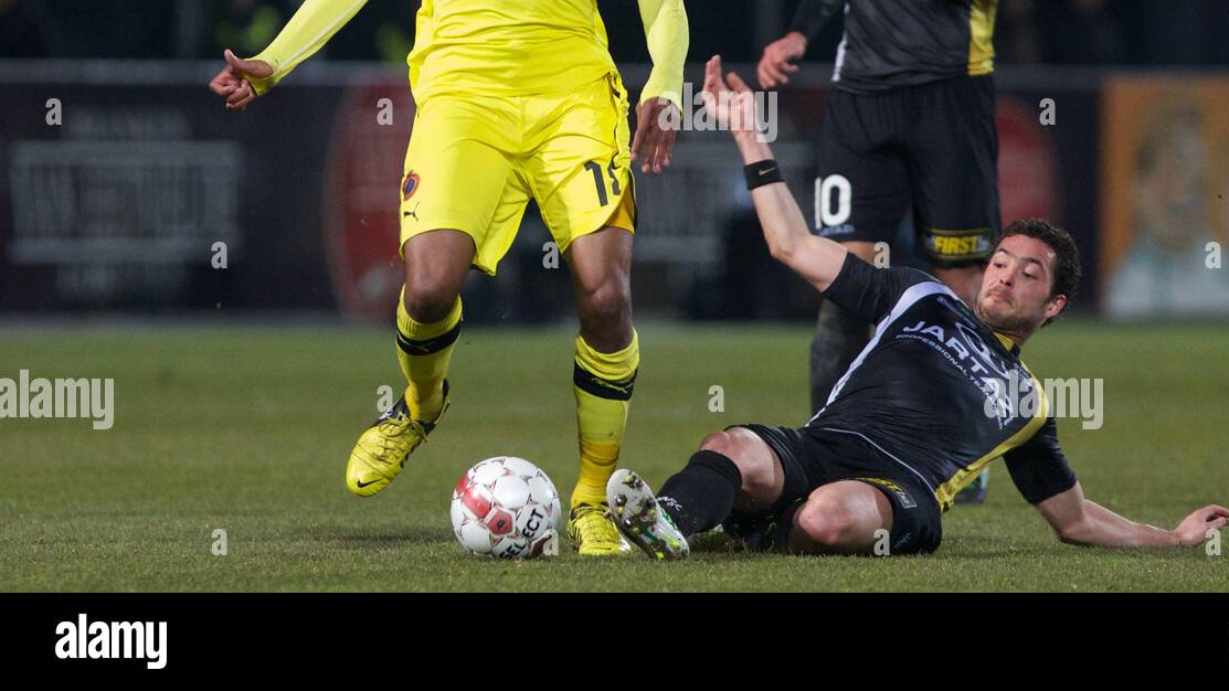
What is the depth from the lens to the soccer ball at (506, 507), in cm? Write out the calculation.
Edge pixels: (449, 507), (561, 507)
True size across the line of sight ~ 29.1 cm
Size in the image = 561 - 449 = 112 px
Focal length ~ 2380 px
Distance = focal length * true size / size in the image = 2380 * 29.1 / 112 = 618.4 cm
